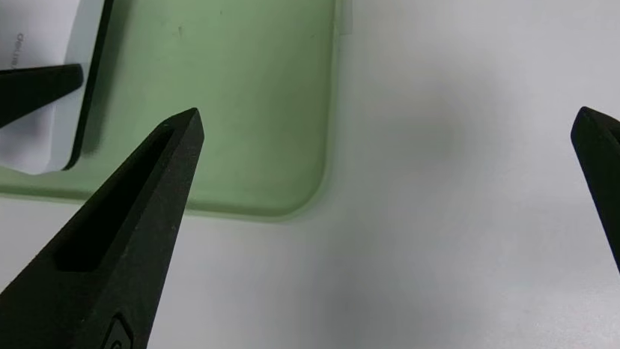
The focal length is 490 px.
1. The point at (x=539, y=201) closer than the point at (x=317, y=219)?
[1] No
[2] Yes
2
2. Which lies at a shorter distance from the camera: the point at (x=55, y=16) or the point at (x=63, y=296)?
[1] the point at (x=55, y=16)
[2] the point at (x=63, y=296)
2
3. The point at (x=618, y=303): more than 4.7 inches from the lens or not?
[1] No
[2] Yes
2
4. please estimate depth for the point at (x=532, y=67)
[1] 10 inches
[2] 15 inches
1
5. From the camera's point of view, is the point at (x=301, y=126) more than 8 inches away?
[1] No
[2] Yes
2
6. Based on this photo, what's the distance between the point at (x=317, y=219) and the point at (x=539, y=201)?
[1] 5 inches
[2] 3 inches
1
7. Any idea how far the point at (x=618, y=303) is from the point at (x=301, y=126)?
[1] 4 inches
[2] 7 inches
2
